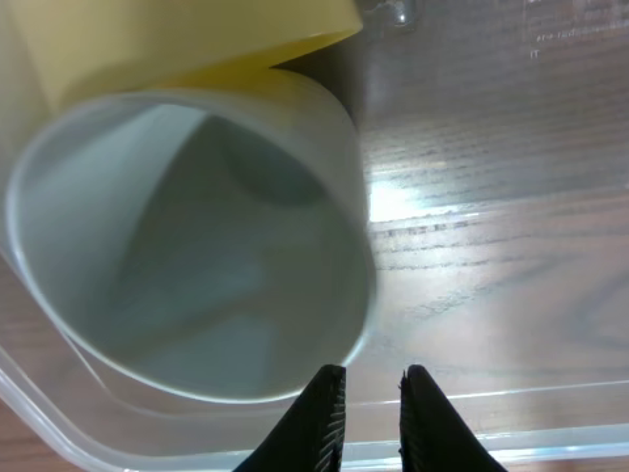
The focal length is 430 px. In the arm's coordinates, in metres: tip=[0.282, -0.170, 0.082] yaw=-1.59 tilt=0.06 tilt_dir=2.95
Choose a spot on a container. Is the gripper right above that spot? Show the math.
Container: pixel (574, 164)
Spot straight below the gripper: (367, 211)
Offset right in the picture ~ 0.079 m
Offset up in the picture ~ 0.023 m
Picture right, in the arm's axes = (cos(yaw), sin(yaw)) = (cos(-1.59), sin(-1.59)) = (-0.019, -1.000)
Picture up, in the arm's axes = (-sin(yaw), cos(yaw)) = (1.000, -0.019)
Move = offset right * picture right + offset up * picture up = 0.079 * (-0.019, -1.000) + 0.023 * (1.000, -0.019) = (0.021, -0.079) m
Goal = tip + move = (0.282, -0.170) + (0.021, -0.079) = (0.303, -0.249) m
Distance to move = sqrt(0.021**2 + (-0.079)**2) = 0.082 m
Lined up (within 0.02 m)? 0.082 >= 0.02, so no
